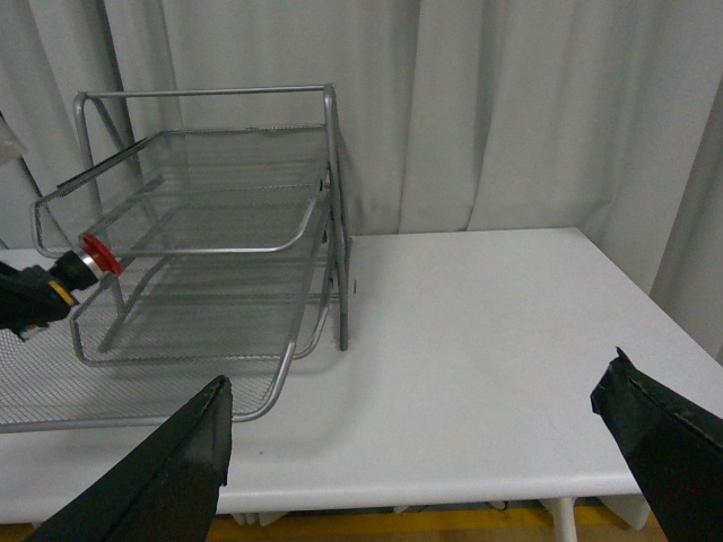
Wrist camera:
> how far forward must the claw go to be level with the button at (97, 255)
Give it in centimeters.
22.9 centimeters
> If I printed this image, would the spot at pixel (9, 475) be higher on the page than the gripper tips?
No
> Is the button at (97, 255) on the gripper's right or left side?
Left
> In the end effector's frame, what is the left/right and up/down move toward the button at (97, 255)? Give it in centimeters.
21.2 centimeters to the left and 8.8 centimeters down
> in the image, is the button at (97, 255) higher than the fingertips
Yes
